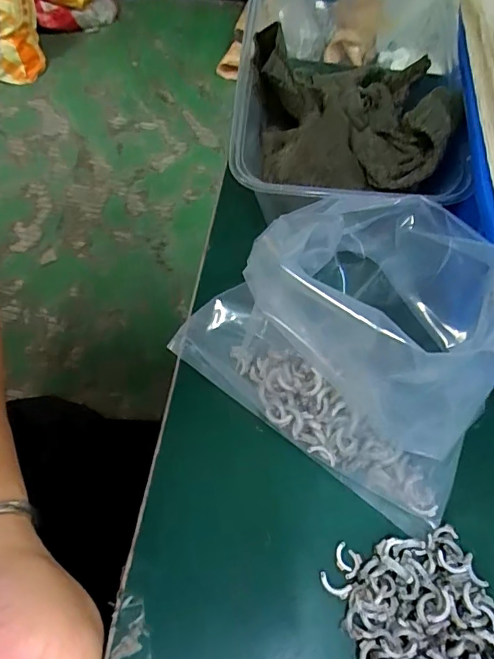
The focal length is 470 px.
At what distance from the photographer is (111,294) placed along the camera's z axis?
1147 mm

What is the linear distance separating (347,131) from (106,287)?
3.334 ft

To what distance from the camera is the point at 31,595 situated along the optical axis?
0.565ft

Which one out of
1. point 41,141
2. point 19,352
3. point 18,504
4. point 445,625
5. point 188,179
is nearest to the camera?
point 445,625

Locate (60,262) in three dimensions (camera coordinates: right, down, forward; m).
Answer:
(-0.482, -0.172, 1.223)

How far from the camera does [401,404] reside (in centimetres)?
13.9

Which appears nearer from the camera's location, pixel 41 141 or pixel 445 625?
pixel 445 625

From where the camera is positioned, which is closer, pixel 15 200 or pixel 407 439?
pixel 407 439

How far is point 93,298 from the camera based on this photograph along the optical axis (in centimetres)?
115.3

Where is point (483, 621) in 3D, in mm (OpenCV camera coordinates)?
(91, 112, 181)

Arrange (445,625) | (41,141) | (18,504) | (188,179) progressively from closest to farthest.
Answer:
(445,625)
(18,504)
(188,179)
(41,141)

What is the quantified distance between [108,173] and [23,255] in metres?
0.357

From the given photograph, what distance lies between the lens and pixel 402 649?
178mm

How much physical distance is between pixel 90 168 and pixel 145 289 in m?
0.543

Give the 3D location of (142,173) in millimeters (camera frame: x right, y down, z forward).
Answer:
(-303, -450, 1369)

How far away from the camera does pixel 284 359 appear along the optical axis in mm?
225

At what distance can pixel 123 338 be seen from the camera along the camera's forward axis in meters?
1.049

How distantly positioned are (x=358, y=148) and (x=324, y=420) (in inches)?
5.31

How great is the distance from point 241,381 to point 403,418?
0.102 m

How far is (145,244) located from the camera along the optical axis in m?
1.232

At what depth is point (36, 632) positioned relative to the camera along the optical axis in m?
0.165

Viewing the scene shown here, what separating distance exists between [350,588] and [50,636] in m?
0.114

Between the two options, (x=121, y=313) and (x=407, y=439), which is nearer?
(x=407, y=439)
